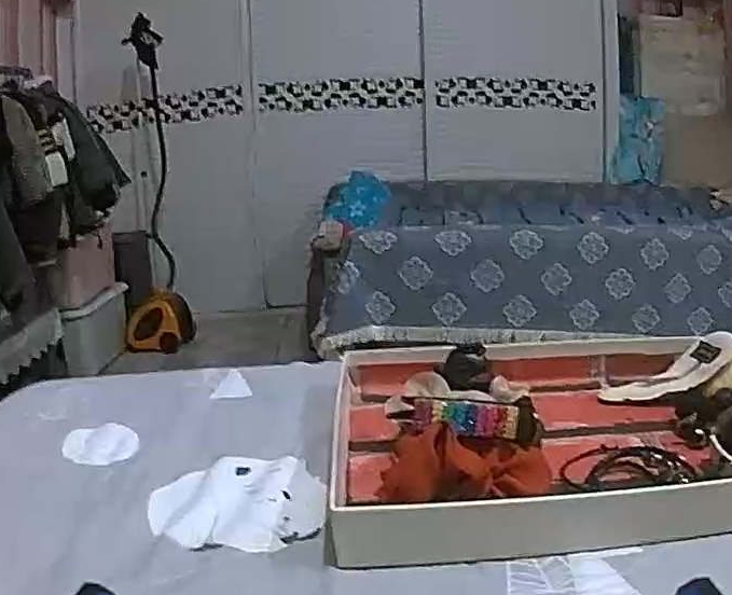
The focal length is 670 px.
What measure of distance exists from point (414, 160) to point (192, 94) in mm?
1276

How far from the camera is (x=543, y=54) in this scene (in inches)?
135.59

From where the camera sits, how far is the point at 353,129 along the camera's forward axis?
354.9cm

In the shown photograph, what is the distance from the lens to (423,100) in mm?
3508

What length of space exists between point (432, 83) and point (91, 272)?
2.011 m

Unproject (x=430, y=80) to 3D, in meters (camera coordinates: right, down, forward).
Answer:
(0.341, -1.192, 3.483)

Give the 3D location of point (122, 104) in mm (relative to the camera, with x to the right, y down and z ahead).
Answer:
(-1358, -1115, 3456)

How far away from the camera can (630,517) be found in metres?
0.298

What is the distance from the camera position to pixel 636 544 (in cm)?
30.2

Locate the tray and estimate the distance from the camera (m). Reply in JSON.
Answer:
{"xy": [606, 524], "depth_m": 0.299}

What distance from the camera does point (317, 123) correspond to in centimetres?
353.8

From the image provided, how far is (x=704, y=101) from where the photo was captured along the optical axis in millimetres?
3531

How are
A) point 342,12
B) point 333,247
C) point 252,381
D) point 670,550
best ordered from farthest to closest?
point 342,12 > point 333,247 > point 252,381 > point 670,550

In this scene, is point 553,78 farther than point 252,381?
Yes

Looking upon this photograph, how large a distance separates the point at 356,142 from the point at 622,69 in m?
1.612

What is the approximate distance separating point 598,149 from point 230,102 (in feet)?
6.749

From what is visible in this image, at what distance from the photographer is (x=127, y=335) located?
10.528 ft

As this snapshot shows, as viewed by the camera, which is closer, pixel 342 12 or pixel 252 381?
pixel 252 381
